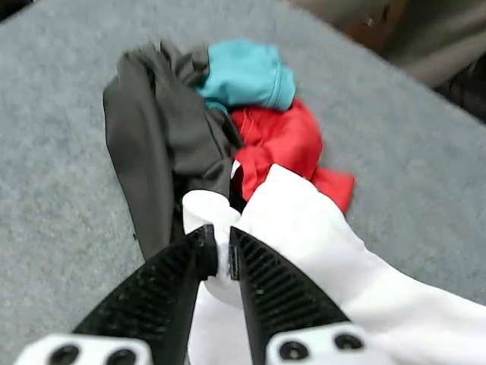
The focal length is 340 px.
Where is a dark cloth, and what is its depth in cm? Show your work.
Position in the image: (172, 146)
Edges: (113, 163), (231, 124)
Span in the image = sqrt((231 - 113)^2 + (163 - 124)^2) = 124 px
Actual span ≈ 13.9 cm
Depth = focal length * actual span / span in the image = 340 * 13.9 / 124 = 38.1 cm
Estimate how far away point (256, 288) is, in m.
0.10
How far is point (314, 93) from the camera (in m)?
0.45
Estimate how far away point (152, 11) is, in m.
0.51
